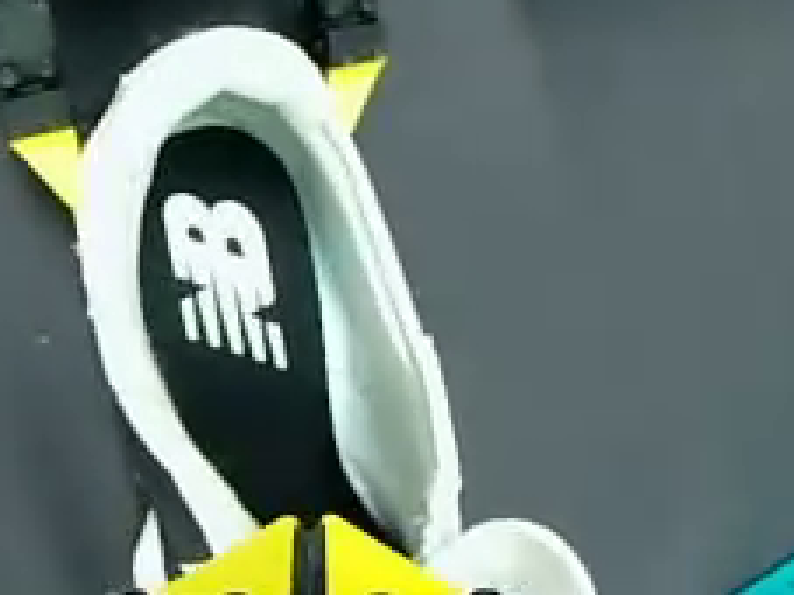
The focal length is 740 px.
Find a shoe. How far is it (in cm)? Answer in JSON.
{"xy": [264, 351], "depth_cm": 23.5}
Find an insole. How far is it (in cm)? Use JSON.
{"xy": [225, 264], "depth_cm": 22.9}
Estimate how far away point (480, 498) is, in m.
0.296
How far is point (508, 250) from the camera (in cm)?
29.7
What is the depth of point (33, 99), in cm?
20.3
